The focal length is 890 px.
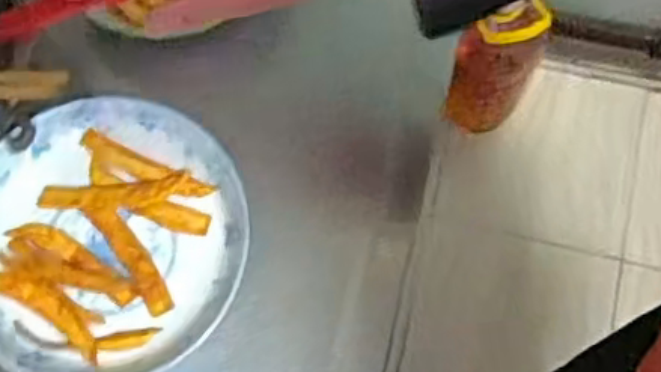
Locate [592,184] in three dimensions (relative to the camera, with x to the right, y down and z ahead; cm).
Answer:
(41.3, -0.3, 143.5)

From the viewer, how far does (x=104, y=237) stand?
0.61 meters

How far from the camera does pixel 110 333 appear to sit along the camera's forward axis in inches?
23.39

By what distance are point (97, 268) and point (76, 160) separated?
0.271 ft

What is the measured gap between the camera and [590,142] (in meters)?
1.45

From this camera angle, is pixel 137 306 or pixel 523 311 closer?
pixel 137 306

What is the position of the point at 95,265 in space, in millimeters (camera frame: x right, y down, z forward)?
(-160, 55, 606)

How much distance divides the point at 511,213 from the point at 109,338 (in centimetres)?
92.1

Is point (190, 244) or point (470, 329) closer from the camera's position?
point (190, 244)

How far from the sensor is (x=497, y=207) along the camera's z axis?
140.3 centimetres

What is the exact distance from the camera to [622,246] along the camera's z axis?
4.609ft

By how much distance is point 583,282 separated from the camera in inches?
55.11

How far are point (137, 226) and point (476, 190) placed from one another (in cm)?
87.0

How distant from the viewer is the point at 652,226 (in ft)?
4.66

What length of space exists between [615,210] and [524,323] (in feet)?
0.76

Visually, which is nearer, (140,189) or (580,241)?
(140,189)

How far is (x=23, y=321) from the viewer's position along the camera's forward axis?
0.59 m

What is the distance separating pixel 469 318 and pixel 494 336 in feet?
0.17

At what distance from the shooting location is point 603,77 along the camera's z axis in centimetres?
146.2

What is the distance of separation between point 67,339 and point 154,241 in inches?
3.40

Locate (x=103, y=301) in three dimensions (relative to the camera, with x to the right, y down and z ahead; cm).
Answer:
(-15.3, 7.8, 60.0)
